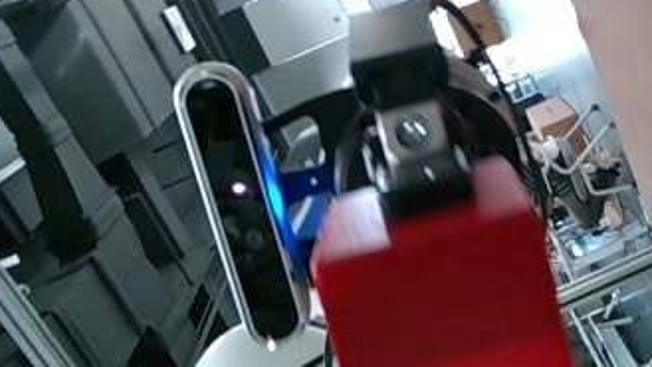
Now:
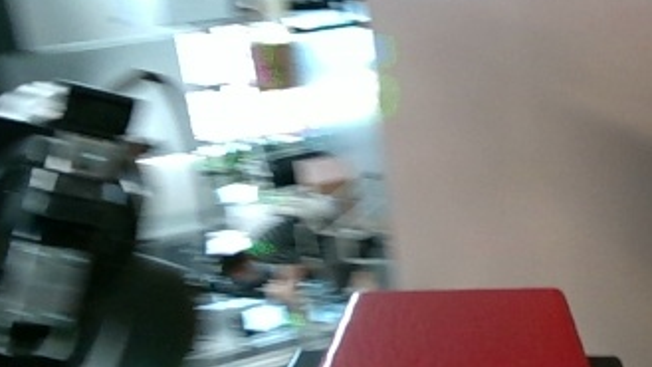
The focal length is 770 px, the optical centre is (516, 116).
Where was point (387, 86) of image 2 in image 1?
[587, 12]
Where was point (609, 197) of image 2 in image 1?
out of view
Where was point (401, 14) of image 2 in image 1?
out of view
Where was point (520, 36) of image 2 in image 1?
out of view
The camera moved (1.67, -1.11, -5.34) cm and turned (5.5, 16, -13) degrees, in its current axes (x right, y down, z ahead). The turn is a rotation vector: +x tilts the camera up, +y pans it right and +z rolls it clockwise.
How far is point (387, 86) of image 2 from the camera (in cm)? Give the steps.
In image 1: (587, 12)
Lens distortion: small
Without the rotation = (587, 12) rotated by (-5.5, -16, 13) degrees = (385, 80)
Shift in y = 80 - 86 = -6 px, too small to triangulate
Depth by eye ~ 130.0 cm
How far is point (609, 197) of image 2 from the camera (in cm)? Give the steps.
In image 1: out of view, so can't triangulate
Depth by eye ~ 60.5 cm
